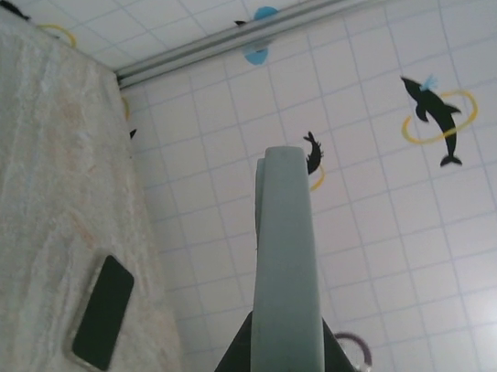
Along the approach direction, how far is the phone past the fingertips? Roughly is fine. It's 25 centimeters.
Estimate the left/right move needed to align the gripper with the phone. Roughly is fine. Roughly 23 centimeters left for the phone.
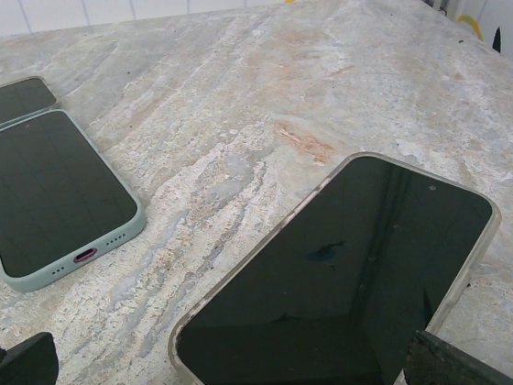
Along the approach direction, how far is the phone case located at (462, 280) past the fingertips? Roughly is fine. It's 5 centimeters.
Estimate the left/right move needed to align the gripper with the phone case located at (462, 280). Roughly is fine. Roughly 9 centimeters right for the phone case located at (462, 280).
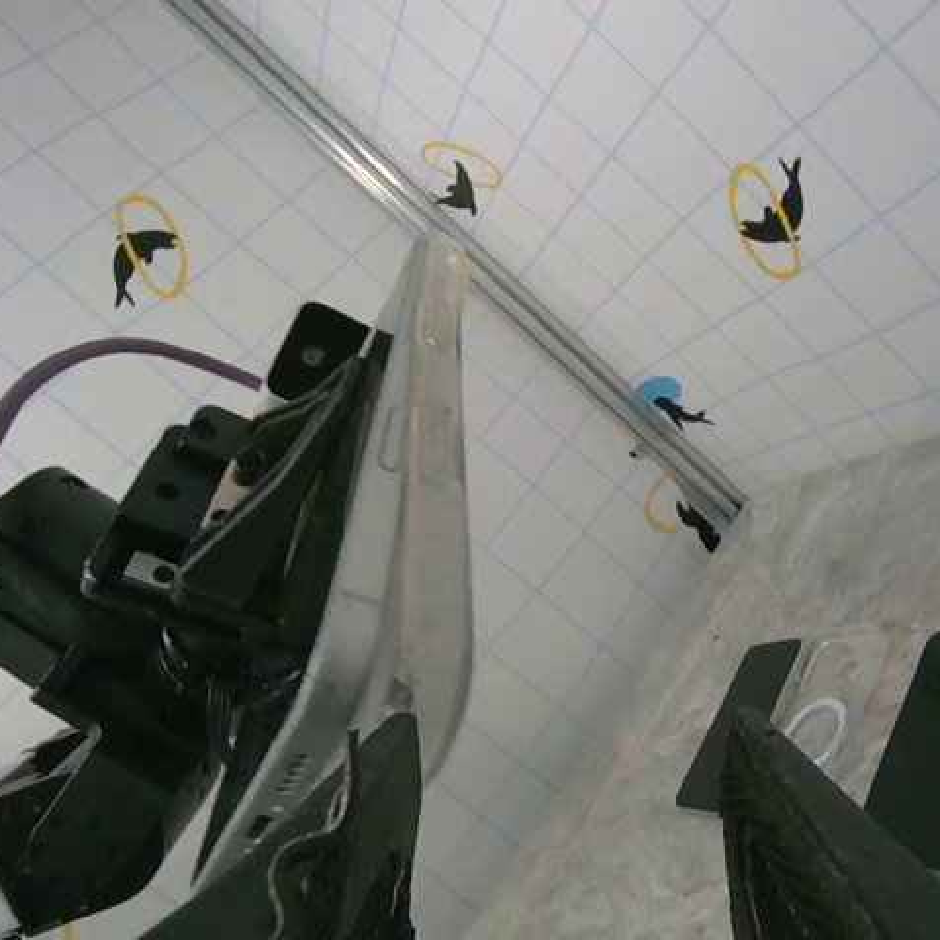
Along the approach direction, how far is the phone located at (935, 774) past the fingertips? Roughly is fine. It's 22 centimeters.
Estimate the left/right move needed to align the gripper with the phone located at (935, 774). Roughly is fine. Roughly 19 centimeters right for the phone located at (935, 774).
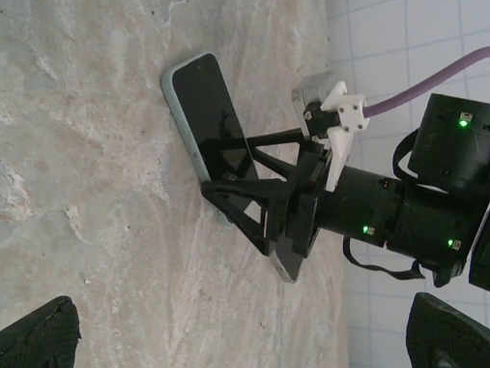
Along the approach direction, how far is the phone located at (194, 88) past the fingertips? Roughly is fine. It's 25 centimeters.
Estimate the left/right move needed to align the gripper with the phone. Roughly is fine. Roughly 4 centimeters left for the phone.
